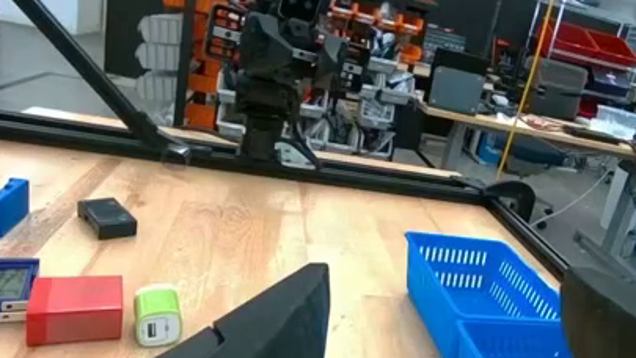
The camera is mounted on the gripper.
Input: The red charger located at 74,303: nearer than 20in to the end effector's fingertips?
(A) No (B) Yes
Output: B
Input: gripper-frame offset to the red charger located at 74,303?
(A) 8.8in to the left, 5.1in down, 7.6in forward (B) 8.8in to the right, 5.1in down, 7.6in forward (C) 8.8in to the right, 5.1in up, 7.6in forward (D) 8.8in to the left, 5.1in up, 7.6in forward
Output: A
